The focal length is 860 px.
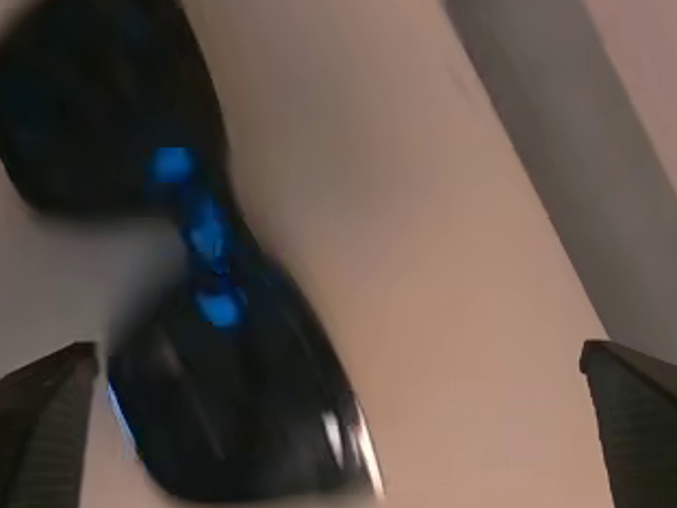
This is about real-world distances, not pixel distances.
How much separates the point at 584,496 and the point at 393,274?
0.08 m

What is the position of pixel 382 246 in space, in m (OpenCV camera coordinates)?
(0.011, -0.002, 0.230)

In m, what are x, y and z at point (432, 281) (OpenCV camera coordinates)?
(0.025, 0.008, 0.233)

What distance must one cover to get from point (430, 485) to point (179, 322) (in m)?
0.08

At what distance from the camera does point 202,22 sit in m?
0.23

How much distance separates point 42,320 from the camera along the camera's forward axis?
0.667 ft

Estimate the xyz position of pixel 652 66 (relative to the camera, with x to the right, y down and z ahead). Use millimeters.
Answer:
(89, -53, 258)

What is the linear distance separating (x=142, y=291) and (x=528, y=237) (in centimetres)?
10.7

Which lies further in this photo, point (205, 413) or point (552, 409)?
point (552, 409)

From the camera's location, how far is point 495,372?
0.23 metres

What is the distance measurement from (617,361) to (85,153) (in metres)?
0.13

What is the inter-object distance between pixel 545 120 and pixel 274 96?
72 millimetres

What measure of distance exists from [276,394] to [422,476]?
0.05m

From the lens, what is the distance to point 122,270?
0.689 feet

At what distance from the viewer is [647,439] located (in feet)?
0.36

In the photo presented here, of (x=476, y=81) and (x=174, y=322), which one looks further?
(x=476, y=81)

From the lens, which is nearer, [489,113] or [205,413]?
[205,413]

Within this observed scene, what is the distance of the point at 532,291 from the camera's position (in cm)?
24.1

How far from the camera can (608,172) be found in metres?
0.23

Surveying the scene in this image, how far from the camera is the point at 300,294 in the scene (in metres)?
0.21

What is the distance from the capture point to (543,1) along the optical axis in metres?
0.23
